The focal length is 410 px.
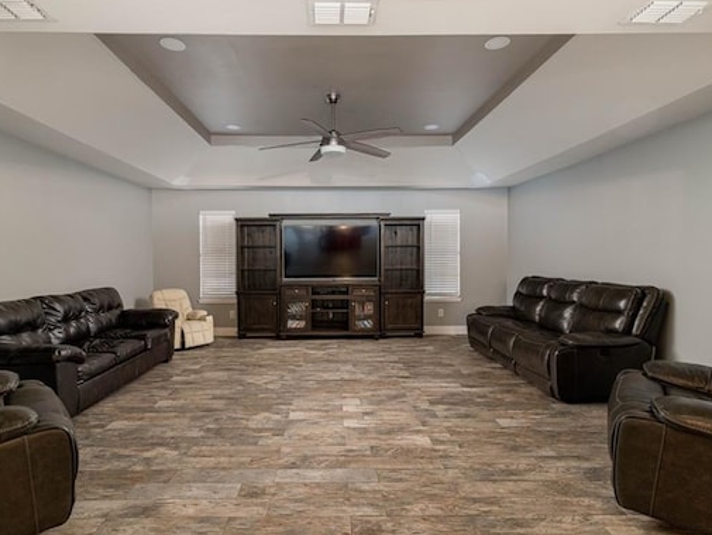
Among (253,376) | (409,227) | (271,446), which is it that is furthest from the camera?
(409,227)

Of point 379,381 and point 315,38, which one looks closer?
point 315,38

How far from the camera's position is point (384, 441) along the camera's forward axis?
3274mm

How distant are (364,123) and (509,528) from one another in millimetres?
4861

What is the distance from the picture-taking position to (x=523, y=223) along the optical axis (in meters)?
7.39

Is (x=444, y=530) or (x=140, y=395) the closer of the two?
(x=444, y=530)

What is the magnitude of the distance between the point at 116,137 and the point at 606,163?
19.2 ft

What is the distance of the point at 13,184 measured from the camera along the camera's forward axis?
3992 mm

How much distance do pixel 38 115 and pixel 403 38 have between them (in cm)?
322

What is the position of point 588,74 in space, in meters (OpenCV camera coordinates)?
(2.01, -1.68, 3.68)

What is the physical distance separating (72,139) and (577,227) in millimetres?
6252

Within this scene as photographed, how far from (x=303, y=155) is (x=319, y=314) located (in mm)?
2727

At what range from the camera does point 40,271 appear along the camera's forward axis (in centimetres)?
438

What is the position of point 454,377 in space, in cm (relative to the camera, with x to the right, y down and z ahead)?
(116, 131, 501)

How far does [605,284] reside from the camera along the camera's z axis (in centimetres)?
493

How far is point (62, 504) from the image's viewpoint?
6.70ft

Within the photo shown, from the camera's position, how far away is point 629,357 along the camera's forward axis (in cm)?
423

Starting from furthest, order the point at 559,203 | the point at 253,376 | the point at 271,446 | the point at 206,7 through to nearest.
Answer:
the point at 559,203, the point at 253,376, the point at 271,446, the point at 206,7

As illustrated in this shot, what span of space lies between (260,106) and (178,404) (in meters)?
3.55

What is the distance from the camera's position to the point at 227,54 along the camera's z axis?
3.64 meters

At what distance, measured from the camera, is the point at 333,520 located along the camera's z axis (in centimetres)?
230

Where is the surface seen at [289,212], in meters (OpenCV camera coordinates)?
(-1.24, -1.01, 7.53)

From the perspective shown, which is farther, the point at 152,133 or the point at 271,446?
the point at 152,133
